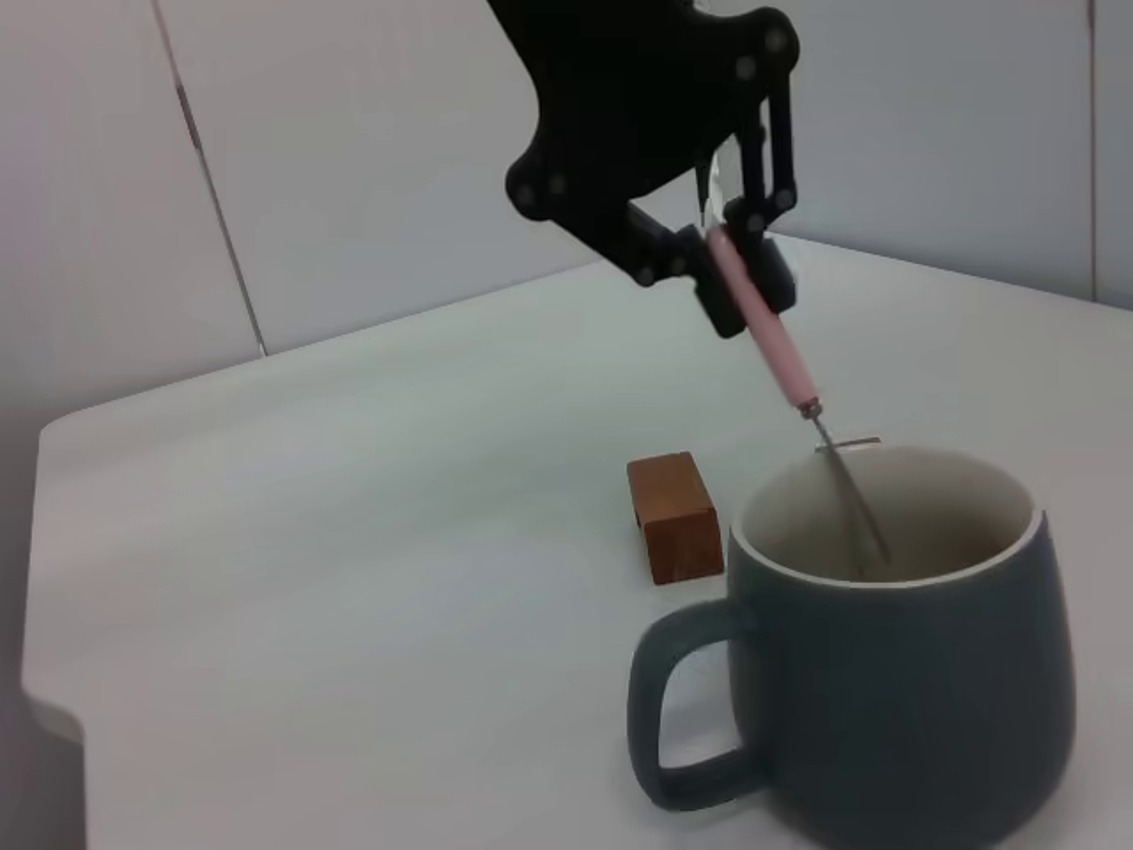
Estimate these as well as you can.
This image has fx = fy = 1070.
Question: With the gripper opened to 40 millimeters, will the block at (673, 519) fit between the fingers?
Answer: Yes.

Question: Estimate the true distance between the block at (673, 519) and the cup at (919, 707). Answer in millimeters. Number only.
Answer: 162

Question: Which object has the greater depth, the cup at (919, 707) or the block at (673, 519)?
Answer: block

